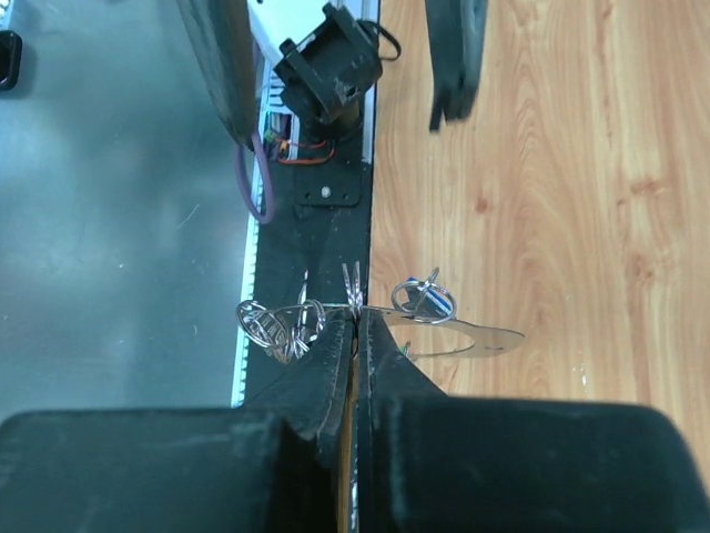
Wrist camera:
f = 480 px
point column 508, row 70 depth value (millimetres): 529
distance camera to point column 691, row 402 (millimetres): 444
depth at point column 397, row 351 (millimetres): 106
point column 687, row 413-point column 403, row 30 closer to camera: point column 687, row 413
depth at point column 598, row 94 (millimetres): 514
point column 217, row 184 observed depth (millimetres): 527
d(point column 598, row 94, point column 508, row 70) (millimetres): 100
